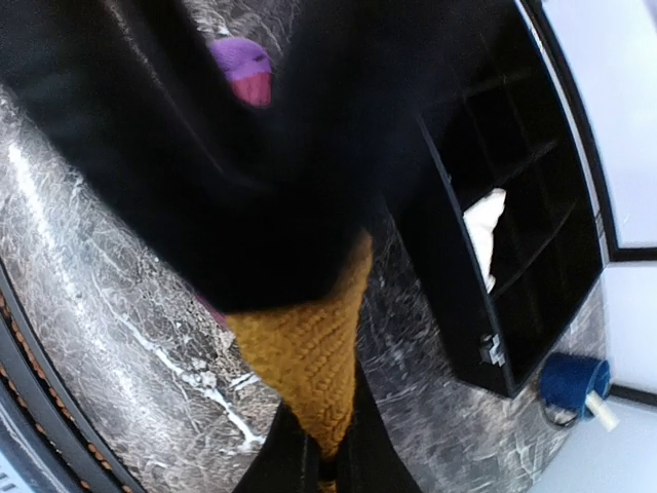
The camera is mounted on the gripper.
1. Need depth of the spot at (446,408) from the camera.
~328mm.
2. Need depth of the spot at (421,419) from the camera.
~314mm.
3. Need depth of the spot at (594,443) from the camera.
~488mm.
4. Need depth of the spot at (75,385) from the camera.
~193mm.
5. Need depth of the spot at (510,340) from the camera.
~319mm.
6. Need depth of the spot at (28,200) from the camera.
~181mm.
